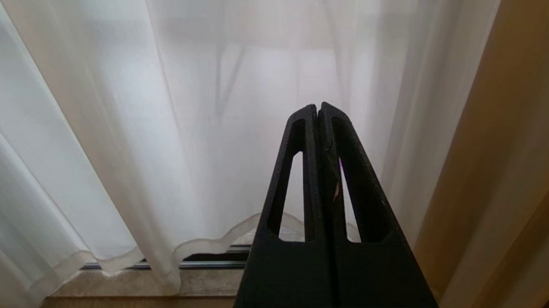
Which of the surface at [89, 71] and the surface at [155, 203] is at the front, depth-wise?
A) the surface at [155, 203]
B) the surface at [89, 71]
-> B
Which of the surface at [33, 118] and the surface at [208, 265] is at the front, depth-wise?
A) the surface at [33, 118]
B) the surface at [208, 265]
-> A
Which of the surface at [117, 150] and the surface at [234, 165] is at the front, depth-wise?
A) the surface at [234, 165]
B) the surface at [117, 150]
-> B
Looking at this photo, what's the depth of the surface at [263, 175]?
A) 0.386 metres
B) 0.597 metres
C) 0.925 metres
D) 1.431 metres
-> C
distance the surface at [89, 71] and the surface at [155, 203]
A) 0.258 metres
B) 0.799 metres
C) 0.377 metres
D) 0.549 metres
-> C
